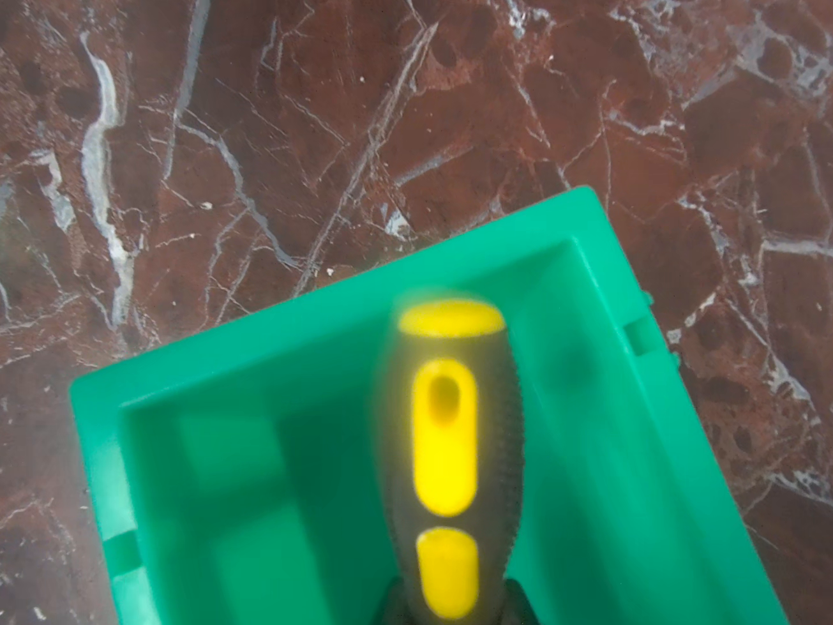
Distance from the fingertips to the handle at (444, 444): 5 cm.
